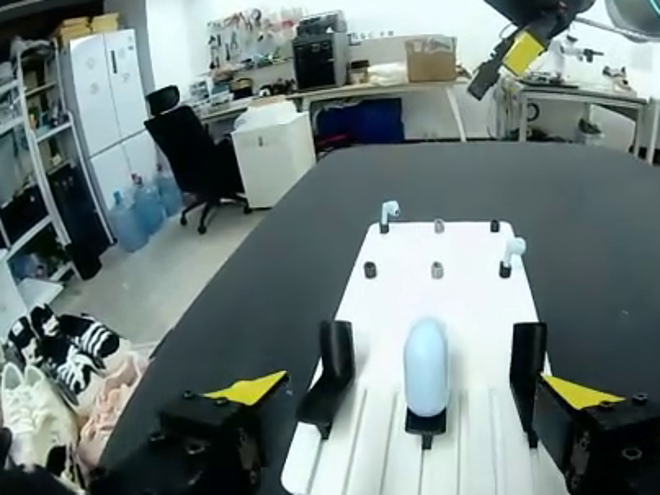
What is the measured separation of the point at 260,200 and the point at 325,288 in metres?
2.27

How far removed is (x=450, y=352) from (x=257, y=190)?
7.781ft

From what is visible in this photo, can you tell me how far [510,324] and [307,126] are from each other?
2364mm

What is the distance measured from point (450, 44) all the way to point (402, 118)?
3.142 ft

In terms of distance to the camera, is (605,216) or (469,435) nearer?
(469,435)

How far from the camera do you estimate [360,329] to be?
258 millimetres

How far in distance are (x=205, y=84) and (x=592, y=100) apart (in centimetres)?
354.2

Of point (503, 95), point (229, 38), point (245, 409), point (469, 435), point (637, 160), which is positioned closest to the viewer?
point (245, 409)

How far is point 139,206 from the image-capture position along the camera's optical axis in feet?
8.38

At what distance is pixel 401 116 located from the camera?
2.91 metres

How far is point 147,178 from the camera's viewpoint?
2.94 meters

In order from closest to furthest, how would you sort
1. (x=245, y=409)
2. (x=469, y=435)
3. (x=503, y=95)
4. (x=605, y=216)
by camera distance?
1. (x=245, y=409)
2. (x=469, y=435)
3. (x=605, y=216)
4. (x=503, y=95)

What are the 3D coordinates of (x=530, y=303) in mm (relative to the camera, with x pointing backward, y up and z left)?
(-236, -45, -156)

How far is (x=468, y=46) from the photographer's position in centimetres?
243.2

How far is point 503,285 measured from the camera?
261 millimetres

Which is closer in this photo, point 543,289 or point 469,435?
point 469,435

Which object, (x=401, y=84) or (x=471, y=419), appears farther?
(x=401, y=84)

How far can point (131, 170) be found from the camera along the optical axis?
2.87 m

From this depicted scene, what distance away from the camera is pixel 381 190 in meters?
0.51

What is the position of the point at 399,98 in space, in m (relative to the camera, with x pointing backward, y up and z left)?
(-2.722, 1.277, -0.542)

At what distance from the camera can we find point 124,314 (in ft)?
5.92

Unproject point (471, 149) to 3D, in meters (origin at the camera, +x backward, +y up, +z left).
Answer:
(-0.618, 0.196, -0.270)

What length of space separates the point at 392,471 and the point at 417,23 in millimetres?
3175
